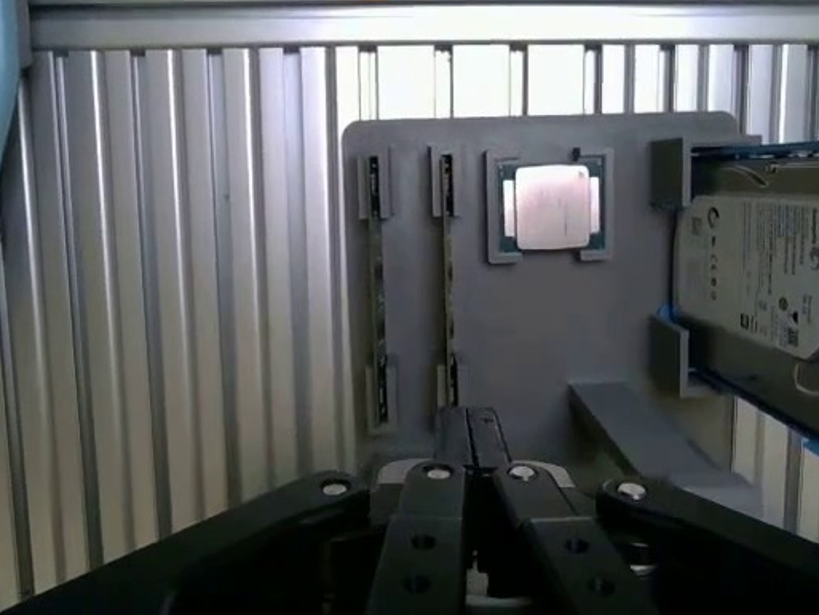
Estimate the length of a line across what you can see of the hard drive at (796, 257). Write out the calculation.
True size ~ 10.1 cm
Edge pixels: (795, 156), (800, 429)
Apparent size = sqrt((800 - 795)**2 + (429 - 156)**2) = 273 px
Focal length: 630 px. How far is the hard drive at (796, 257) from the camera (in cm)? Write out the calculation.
Distance = focal length * true size / apparent size = 630 * 10.1 / 273 = 23.3 cm
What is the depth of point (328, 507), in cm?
9.7
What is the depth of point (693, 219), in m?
0.304
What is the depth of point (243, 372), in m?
0.341
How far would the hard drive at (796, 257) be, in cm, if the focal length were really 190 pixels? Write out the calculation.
Distance = focal length * true size / apparent size = 190 * 10.1 / 273 = 7.0 cm
